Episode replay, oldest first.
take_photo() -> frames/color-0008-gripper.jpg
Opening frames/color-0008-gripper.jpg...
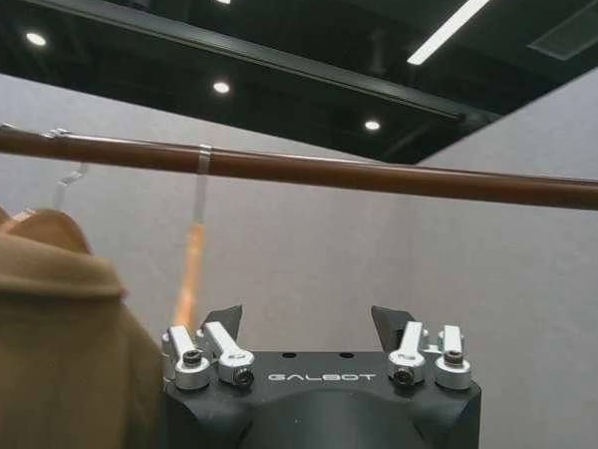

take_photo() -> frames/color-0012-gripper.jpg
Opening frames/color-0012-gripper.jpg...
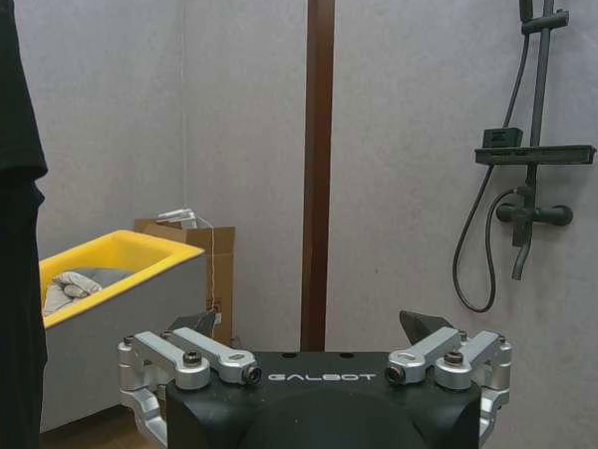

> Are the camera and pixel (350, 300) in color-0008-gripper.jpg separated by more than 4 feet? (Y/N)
Y
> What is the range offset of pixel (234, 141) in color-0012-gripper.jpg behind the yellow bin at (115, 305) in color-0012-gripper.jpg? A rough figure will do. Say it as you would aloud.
two feet
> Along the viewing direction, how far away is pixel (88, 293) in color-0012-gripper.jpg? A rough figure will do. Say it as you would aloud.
four feet
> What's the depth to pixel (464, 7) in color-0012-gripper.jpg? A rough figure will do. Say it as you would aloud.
three feet
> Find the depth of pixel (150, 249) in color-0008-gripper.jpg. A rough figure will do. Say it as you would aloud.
four feet
